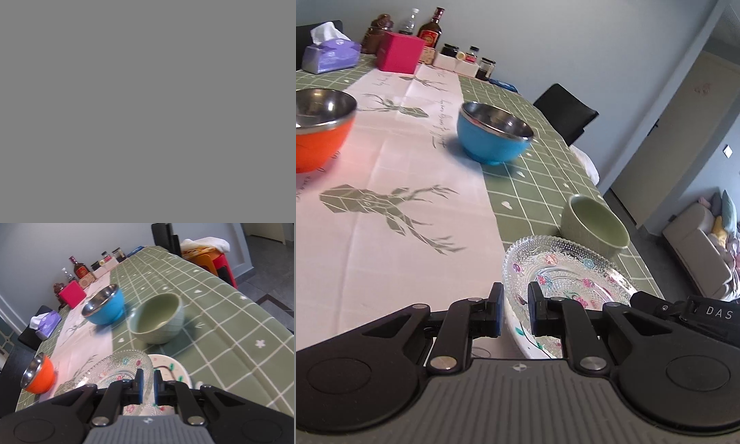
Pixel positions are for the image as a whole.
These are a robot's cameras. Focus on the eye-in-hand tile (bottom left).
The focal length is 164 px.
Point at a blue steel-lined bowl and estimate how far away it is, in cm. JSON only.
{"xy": [105, 307], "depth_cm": 38.5}
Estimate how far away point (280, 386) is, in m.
0.13
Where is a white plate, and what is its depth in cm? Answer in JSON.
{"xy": [171, 364], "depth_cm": 21.6}
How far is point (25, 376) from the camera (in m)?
0.39
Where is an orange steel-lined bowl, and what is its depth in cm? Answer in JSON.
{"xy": [39, 377], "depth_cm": 34.6}
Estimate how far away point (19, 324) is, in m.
1.20
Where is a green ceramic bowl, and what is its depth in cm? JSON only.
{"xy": [158, 319], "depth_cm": 31.4}
